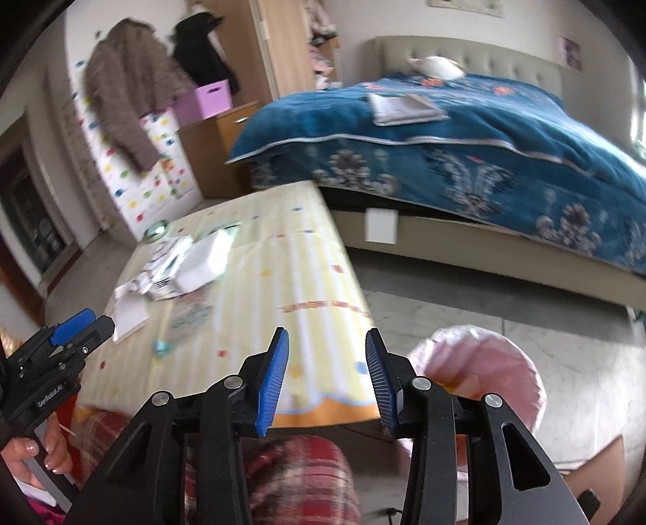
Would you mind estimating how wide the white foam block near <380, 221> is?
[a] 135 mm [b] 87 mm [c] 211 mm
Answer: [b]
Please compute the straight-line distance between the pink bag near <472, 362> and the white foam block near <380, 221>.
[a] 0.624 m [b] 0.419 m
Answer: [b]
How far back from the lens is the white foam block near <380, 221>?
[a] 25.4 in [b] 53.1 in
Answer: [a]
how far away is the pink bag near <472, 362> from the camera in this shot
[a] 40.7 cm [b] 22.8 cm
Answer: [a]
